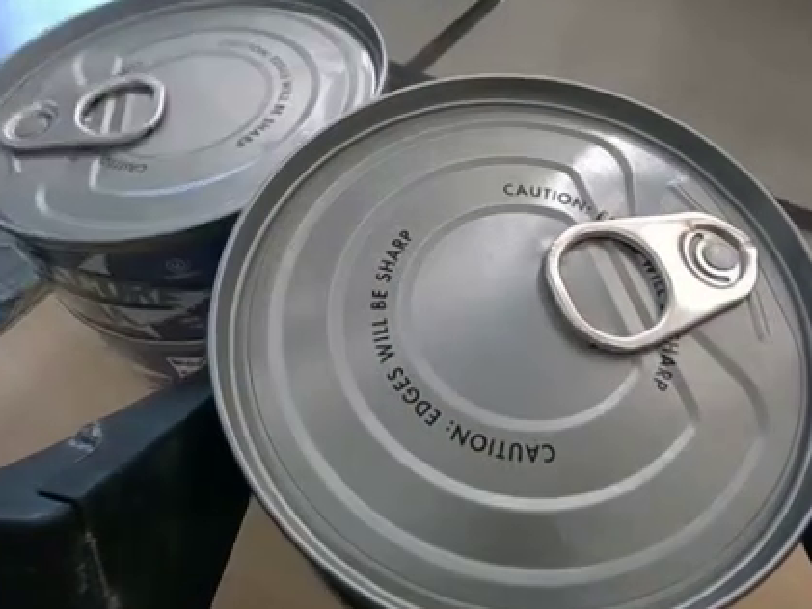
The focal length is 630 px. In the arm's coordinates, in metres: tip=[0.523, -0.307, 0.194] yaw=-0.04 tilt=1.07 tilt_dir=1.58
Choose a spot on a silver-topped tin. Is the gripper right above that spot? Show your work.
Silver-topped tin: pixel (132, 122)
Going straight down, the gripper lands at: (523, 378)
Offset right in the image ≈ -0.074 m
Offset up in the image ≈ 0.045 m
Image right, in the arm's axes = (cos(yaw), sin(yaw)) = (cos(-0.04), sin(-0.04)) = (0.999, -0.040)
Image up, in the arm's axes = (-sin(yaw), cos(yaw)) = (0.040, 0.999)
Move = offset right * image right + offset up * image up = -0.074 * (0.999, -0.040) + 0.045 * (0.040, 0.999) = (-0.072, 0.048) m
New position = tip + move = (0.523, -0.307) + (-0.072, 0.048) = (0.451, -0.259) m
Length of the move = sqrt((-0.072)^2 + 0.048^2) = 0.087 m
Lined up (within 0.02 m)? 0.087 >= 0.02, so no
